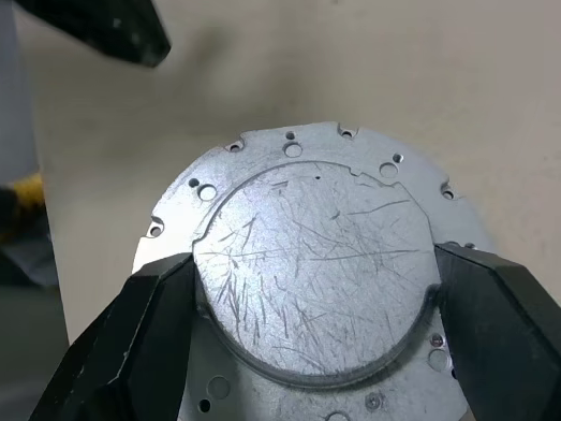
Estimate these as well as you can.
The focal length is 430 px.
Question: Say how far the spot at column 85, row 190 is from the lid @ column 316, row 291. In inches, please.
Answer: Measured in 3D, the distance from the spot at column 85, row 190 to the lid @ column 316, row 291 is 4.3 inches.

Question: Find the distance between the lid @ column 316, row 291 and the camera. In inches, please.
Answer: From where the picture was taken, the lid @ column 316, row 291 is about 3.7 inches away.

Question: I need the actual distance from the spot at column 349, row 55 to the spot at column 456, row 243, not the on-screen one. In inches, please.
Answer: From the spot at column 349, row 55 to the spot at column 456, row 243 it is 4.4 inches.

